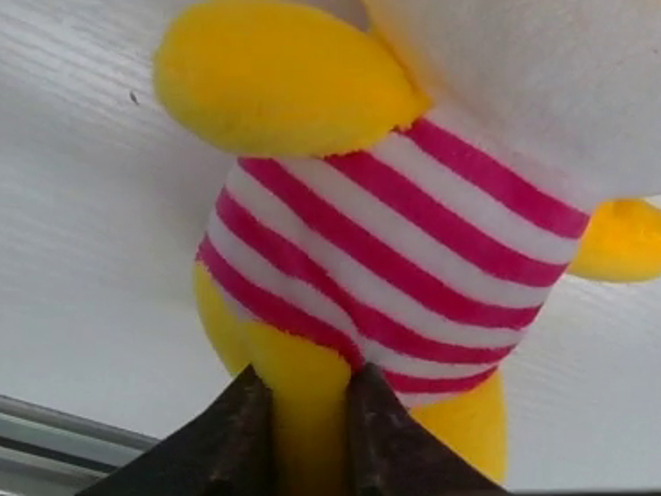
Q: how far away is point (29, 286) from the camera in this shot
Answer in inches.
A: 7.8 in
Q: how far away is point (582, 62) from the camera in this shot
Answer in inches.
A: 4.0 in
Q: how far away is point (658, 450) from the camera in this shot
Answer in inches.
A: 9.8 in
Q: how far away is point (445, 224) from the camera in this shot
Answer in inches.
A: 4.7 in
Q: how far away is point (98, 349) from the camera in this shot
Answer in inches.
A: 8.3 in
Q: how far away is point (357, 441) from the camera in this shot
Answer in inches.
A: 3.9 in
